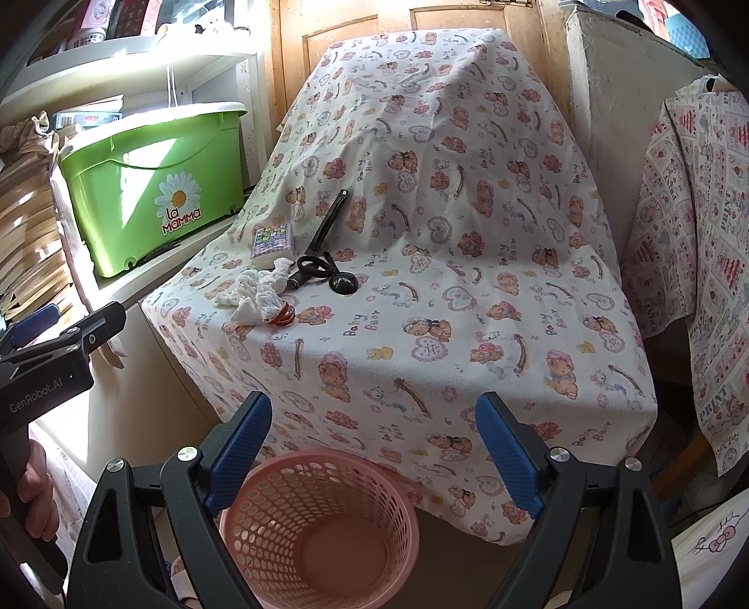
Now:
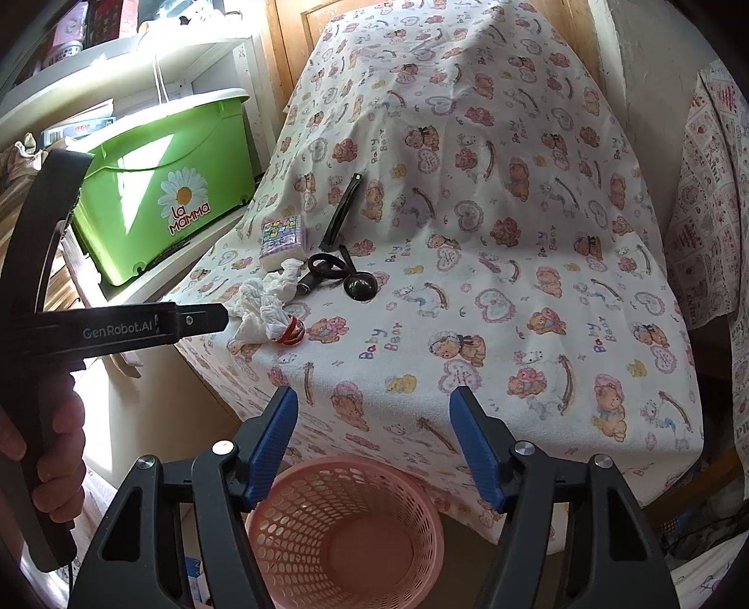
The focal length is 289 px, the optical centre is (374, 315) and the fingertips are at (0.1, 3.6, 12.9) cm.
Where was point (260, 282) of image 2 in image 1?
[256, 274]
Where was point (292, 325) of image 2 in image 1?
[285, 309]
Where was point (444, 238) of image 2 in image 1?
[417, 247]
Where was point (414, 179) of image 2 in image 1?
[393, 196]
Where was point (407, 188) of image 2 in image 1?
[386, 204]
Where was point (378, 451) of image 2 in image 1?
[355, 430]
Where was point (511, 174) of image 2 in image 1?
[477, 194]
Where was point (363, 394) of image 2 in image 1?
[348, 361]
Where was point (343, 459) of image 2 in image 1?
[318, 452]
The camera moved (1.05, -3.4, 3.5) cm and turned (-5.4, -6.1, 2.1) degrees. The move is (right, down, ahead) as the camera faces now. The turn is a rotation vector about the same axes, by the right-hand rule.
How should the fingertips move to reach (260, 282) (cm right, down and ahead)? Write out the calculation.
In image 1: (256, 274)
Lens distortion: small
Corrected for the turn = (256, 274) rotated by (5.4, 6.1, -2.1) degrees = (287, 252)
Shift in y = 252 − 282 = -30 px
Pixels from centre = 252 − 315 = -63 px
Depth = (focal length × move down − pixels from centre × move ahead) ÷ shift = (289 × (-3.4) − (-63) × 3.5) ÷ (-30) = (-982.6 − (-220.5)) ÷ (-30) = -762.1 ÷ (-30) = 25.4 cm
Right of the camera ≈ -10.7 cm
Down from the camera ≈ -3.1 cm
Offset = (right, down, depth) − fingertips = (-10.7, -3.1, 25.4) − (0.1, 3.6, 12.9) = (-10.8, -6.7, 12.5) cm
Between the fingers? no
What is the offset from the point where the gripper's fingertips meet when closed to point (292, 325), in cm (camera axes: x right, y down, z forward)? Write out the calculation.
In image 1: (285, 309)
Lens distortion: small
Corrected for the turn = (285, 309) rotated by (5.4, 6.1, -2.1) degrees = (317, 285)
Shift in y = 285 − 325 = -40 px
Pixels from centre = 285 − 315 = -30 px
Depth = (focal length × move down − pixels from centre × move ahead) ÷ shift = (289 × (-3.4) − (-30) × 3.5) ÷ (-40) = (-982.6 − (-105)) ÷ (-40) = -877.6 ÷ (-40) = 21.9 cm
Right of the camera ≈ -6.4 cm
Down from the camera ≈ 0.8 cm
Offset = (right, down, depth) − fingertips = (-6.4, 0.8, 21.9) − (0.1, 3.6, 12.9) = (-6.5, -2.8, 9.0) cm
Between the fingers? no
